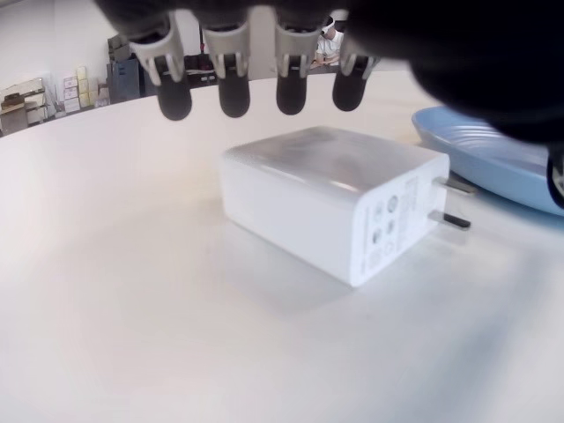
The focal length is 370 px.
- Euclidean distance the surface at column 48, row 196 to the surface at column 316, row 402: 18.4cm
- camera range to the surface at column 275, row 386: 7.2cm
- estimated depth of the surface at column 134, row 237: 13.3cm
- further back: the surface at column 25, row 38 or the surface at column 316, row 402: the surface at column 25, row 38
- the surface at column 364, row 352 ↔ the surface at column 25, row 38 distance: 558.9cm
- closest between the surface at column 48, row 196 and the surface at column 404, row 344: the surface at column 404, row 344
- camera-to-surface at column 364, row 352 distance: 8.0cm
